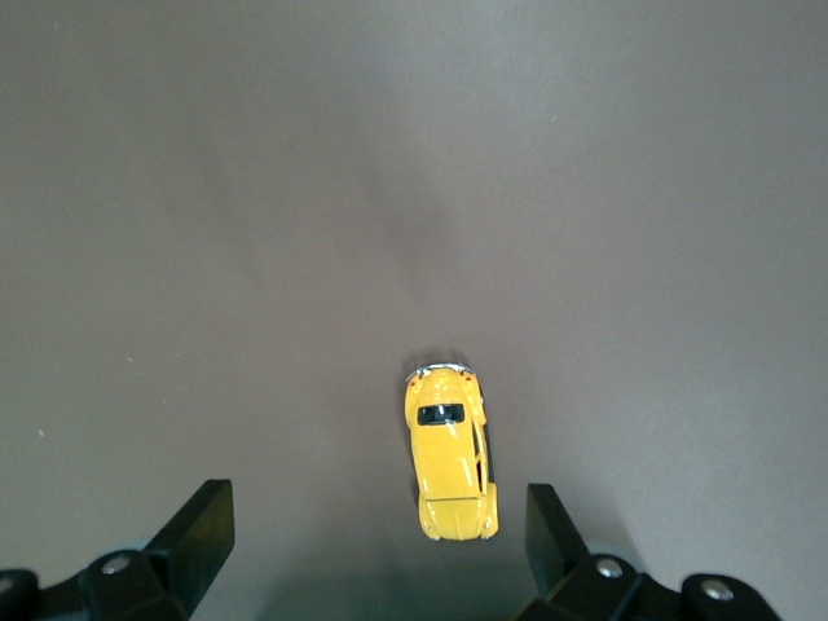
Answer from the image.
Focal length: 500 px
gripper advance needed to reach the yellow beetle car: 4.1 in.
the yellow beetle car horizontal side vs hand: Right.
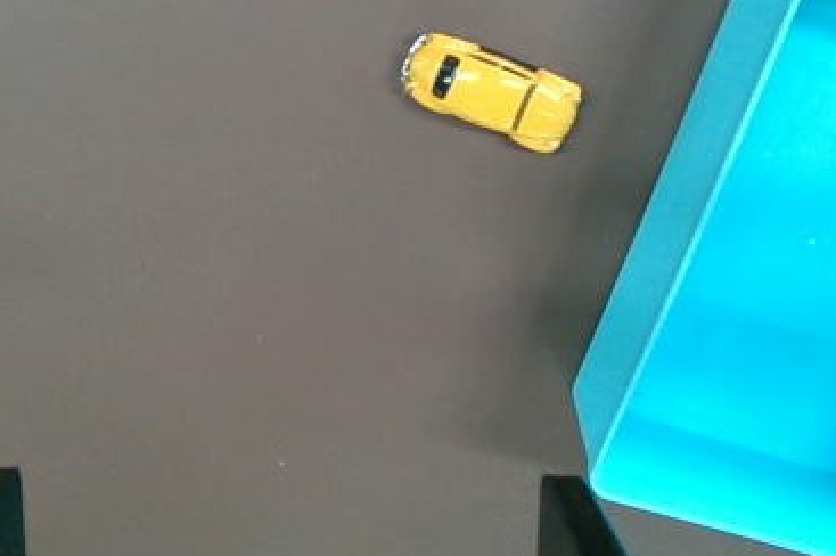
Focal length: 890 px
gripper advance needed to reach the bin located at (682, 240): 11.2 in.
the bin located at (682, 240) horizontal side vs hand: Right.
